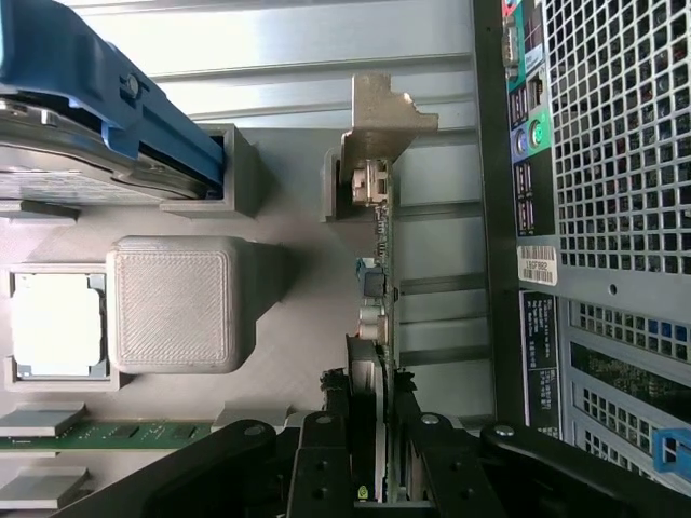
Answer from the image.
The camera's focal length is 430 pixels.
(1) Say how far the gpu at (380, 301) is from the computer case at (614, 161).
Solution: Best guess: 0.092 m.
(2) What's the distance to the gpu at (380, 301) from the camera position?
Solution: It's roughly 0.155 m from the lens.
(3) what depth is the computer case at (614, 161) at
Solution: Approximately 0.140 m.
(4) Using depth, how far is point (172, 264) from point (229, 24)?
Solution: About 0.192 m, straight-line.
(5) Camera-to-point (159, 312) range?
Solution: About 0.086 m.
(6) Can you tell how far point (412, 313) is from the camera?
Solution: Somewhere near 0.235 m.
